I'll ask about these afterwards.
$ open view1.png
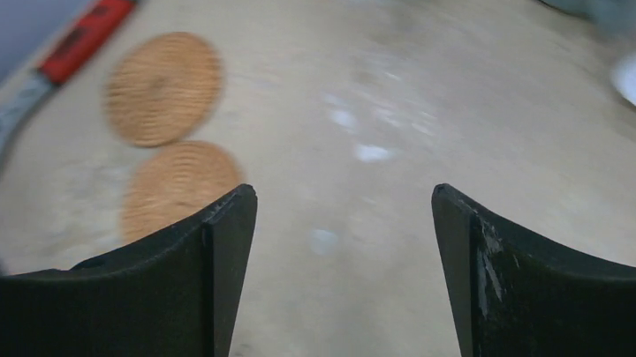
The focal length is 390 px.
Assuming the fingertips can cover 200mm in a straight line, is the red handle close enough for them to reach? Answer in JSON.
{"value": false}

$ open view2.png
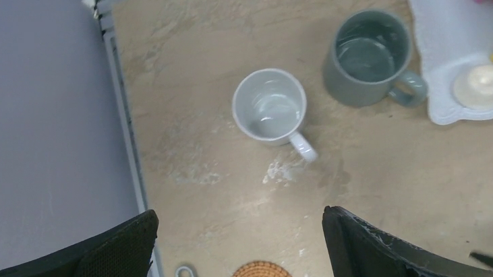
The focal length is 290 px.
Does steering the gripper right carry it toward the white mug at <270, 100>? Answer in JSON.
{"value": true}

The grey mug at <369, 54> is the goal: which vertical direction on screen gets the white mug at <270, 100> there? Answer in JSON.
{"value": "up"}

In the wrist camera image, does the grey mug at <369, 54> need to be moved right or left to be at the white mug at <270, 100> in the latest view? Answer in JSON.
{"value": "left"}

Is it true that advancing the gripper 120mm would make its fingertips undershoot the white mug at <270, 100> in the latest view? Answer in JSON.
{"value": true}

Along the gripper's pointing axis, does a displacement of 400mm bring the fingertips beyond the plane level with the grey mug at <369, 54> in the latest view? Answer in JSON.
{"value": true}

